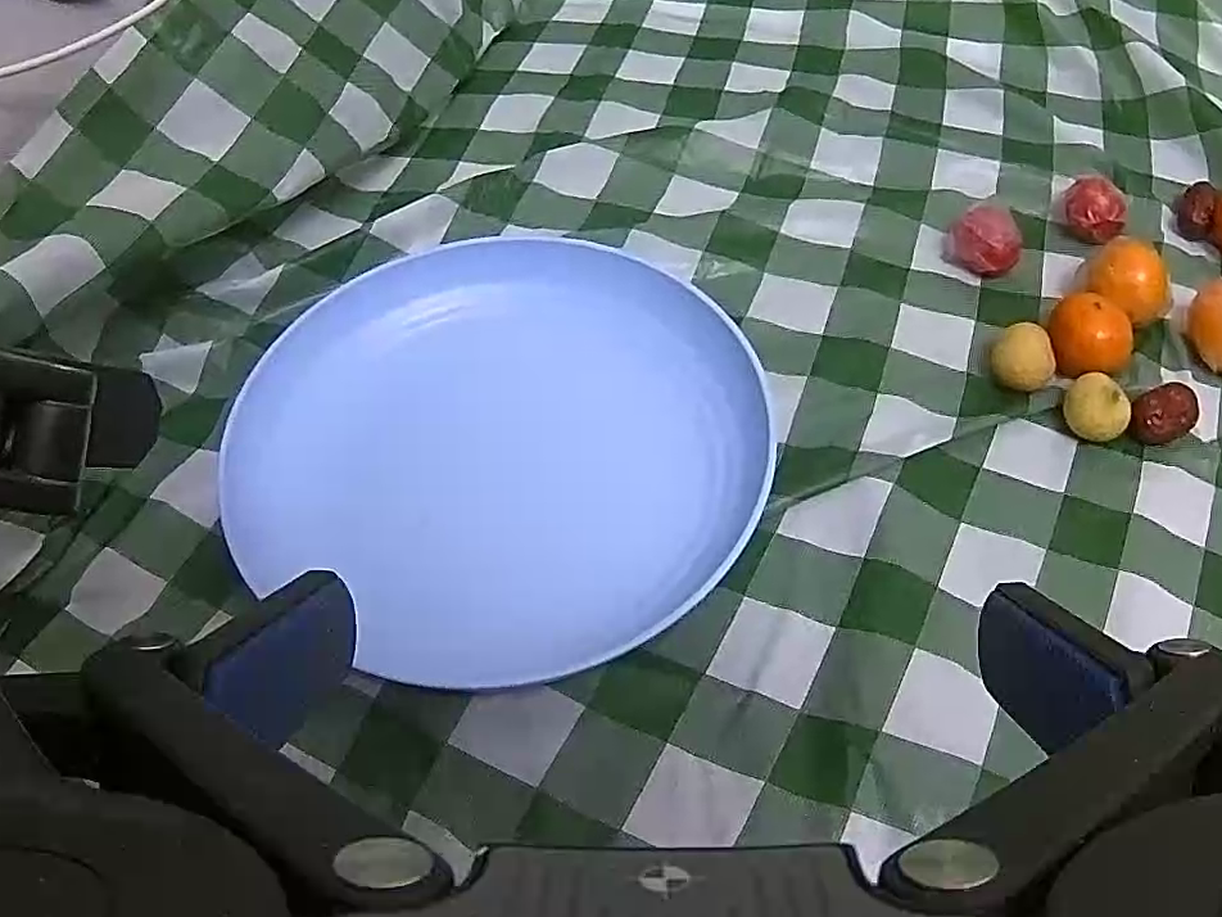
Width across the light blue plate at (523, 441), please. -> 195 millimeters.
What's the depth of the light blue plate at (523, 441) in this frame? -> 351 millimeters.
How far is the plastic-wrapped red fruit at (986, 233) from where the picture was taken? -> 410 millimeters.
